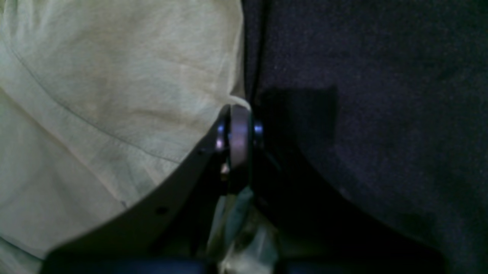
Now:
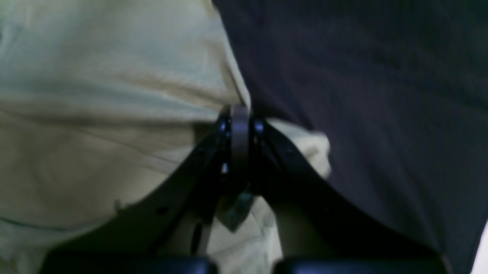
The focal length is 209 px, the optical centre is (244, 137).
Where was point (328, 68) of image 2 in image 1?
[413, 95]
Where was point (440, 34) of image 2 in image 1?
out of view
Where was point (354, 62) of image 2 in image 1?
[466, 79]
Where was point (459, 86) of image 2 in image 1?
out of view
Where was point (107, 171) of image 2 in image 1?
hidden
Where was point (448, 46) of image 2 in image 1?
out of view
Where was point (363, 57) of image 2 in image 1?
[484, 67]
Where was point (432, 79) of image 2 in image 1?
out of view
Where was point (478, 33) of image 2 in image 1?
out of view
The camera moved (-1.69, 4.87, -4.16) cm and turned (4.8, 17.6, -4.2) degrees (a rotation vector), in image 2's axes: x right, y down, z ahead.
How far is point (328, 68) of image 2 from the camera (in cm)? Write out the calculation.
In image 1: (413, 95)
Lens distortion: small
Without the rotation = (413, 95) rotated by (-4.8, -17.6, 4.2) degrees = (326, 127)
Parallax in y = 127 - 68 = 59 px
Pixels from centre = 127 - 137 = -10 px
Depth = (focal length * move down - pixels from centre * move ahead) / parallax = (209 * 4.87 - (-10) * (-4.16)) / 59 = (1017.83 - 41.6) / 59 = 976.23 / 59 = 16.5 cm
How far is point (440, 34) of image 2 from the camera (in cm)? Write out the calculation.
In image 1: out of view, so can't triangulate
Depth: about 17.0 cm
